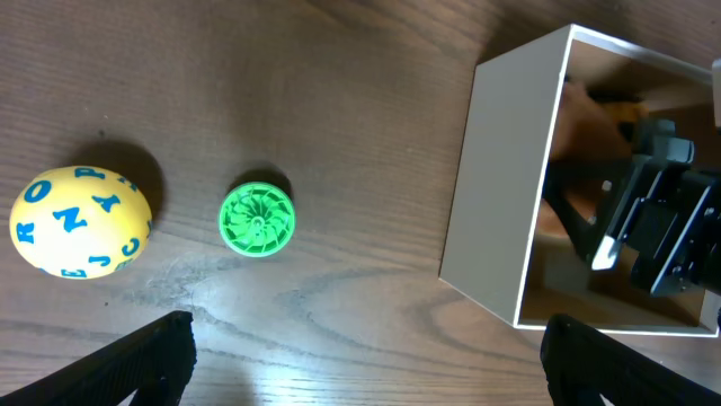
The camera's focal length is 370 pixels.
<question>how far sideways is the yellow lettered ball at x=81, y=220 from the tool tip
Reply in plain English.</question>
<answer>In the left-right direction, the yellow lettered ball at x=81, y=220 is displaced from the claw by 14.6 centimetres to the left.</answer>
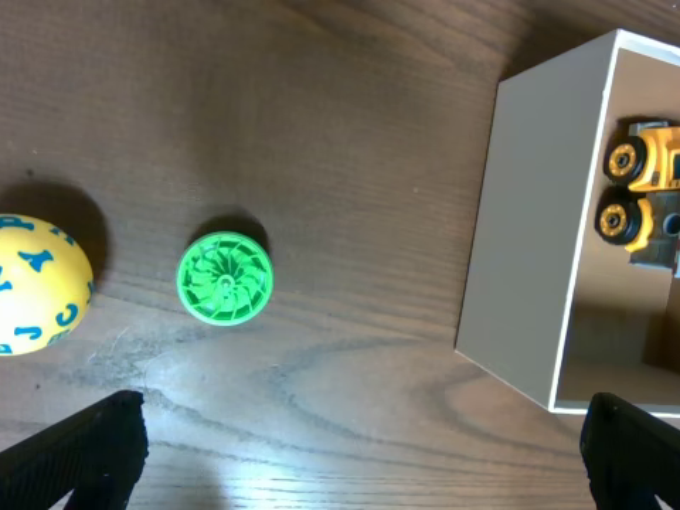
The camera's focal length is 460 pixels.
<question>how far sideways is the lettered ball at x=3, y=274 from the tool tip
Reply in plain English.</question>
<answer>In the left-right direction, the lettered ball at x=3, y=274 is displaced from the claw by 14.6 centimetres to the left.</answer>
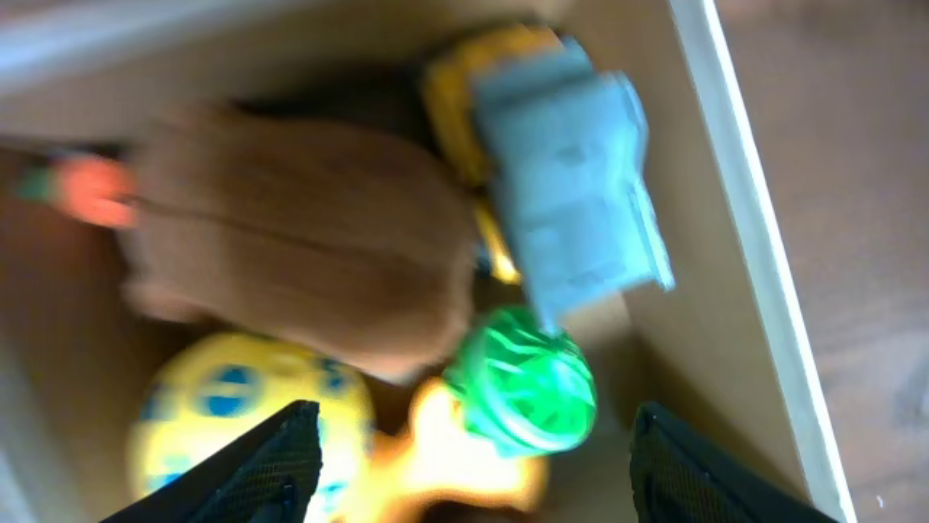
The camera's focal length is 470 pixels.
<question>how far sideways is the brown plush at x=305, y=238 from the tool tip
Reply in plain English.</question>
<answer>In the left-right direction, the brown plush at x=305, y=238 is displaced from the claw by 4.7 centimetres to the left.</answer>
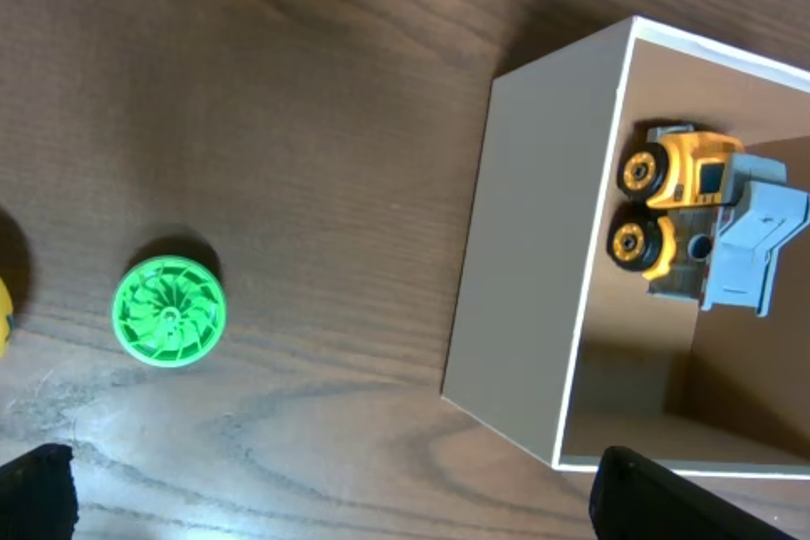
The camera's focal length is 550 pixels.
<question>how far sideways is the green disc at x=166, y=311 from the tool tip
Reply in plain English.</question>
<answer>In the left-right direction, the green disc at x=166, y=311 is displaced from the claw by 7.2 centimetres to the left.</answer>
